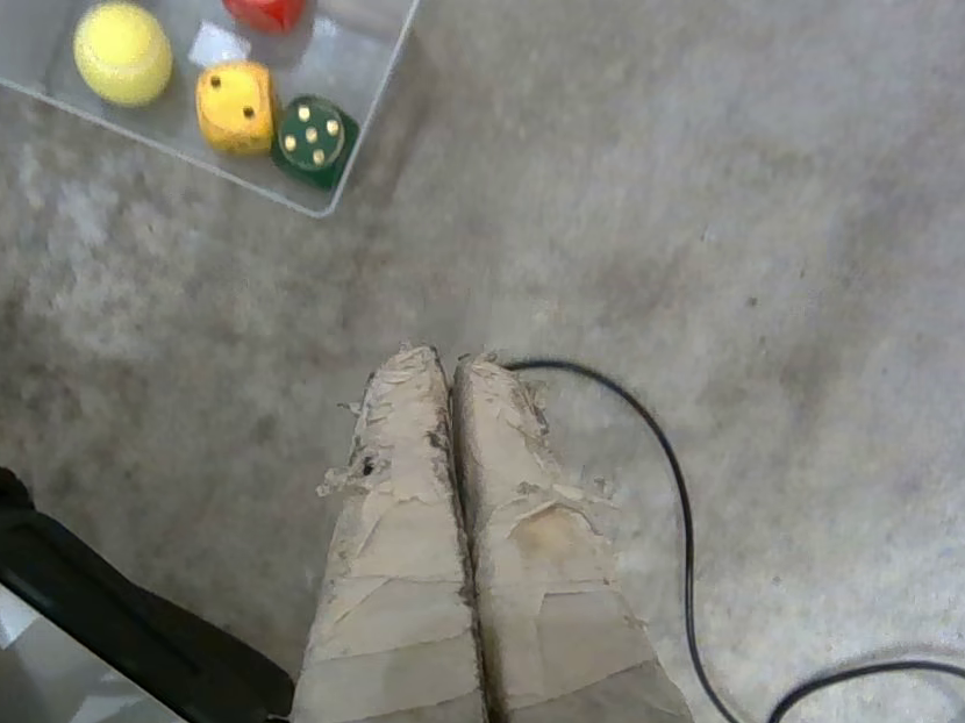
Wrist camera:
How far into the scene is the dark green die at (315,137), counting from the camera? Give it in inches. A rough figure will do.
20 in

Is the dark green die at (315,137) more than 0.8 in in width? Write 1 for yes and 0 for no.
1

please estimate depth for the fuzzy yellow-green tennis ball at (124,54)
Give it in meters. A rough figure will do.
0.50 m

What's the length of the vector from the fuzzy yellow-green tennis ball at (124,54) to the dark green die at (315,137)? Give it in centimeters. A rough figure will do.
14 cm

